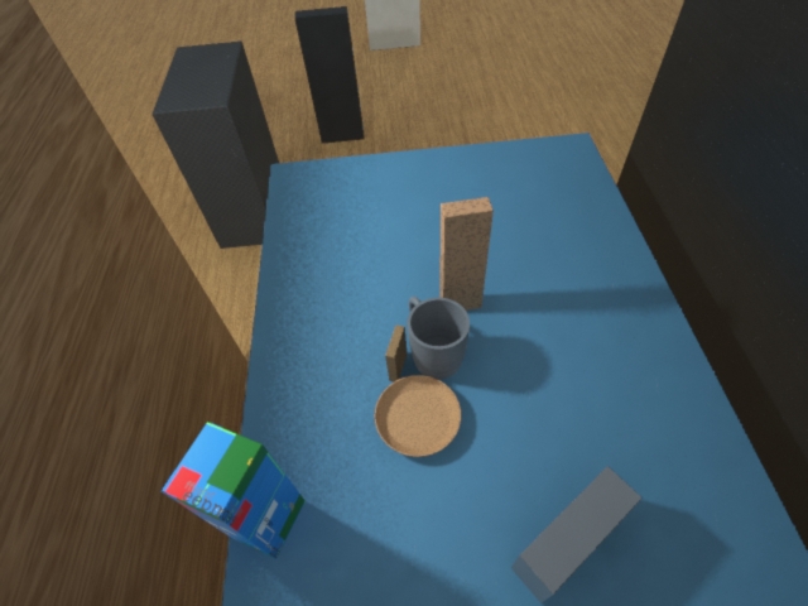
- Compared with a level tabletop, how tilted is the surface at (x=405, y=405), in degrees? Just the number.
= 0
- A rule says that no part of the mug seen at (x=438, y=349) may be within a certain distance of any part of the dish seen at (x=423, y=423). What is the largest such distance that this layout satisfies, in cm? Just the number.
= 0.5
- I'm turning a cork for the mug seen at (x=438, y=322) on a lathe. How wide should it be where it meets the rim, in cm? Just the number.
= 7.2
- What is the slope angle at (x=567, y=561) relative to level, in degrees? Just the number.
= 0
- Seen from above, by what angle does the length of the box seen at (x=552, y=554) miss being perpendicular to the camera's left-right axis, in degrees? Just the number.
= 55
